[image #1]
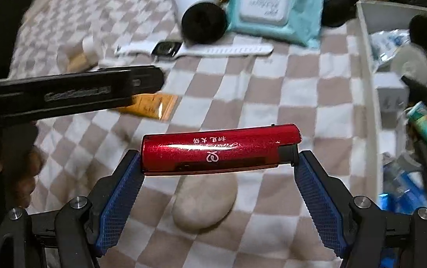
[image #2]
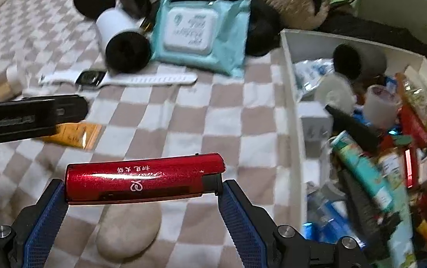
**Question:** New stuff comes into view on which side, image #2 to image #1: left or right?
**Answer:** Left

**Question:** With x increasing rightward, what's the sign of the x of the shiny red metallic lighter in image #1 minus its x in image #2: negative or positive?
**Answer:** Positive

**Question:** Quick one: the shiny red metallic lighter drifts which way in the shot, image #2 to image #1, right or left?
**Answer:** Right

